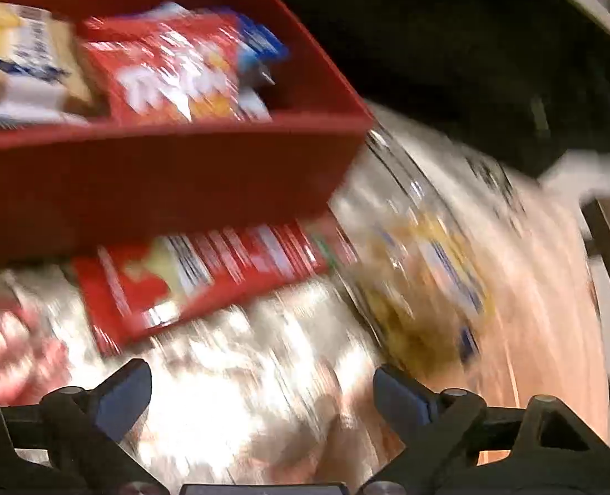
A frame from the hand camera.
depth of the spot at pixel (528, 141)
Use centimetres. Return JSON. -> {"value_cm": 35.1}
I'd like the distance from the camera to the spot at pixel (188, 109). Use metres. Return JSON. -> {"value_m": 0.171}
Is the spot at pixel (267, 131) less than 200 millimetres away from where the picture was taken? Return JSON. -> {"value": true}
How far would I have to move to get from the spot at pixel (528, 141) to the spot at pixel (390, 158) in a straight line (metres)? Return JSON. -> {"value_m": 0.175}
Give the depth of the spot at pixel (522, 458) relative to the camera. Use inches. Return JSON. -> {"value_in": 2.5}
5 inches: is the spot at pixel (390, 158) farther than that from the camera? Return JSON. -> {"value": true}
